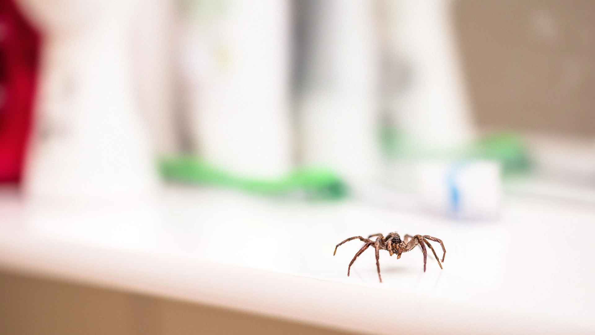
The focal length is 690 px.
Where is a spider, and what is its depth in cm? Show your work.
Location: (394, 247)
Edges: (335, 249), (443, 244)
Apparent size = sqrt((443 - 335)**2 + (249 - 244)**2) = 108 px
True size ~ 3.8 cm
Depth = focal length * true size / apparent size = 690 * 3.8 / 108 = 24.3 cm
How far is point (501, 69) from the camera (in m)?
0.34
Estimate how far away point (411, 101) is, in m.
0.36
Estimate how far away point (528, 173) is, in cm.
34.3
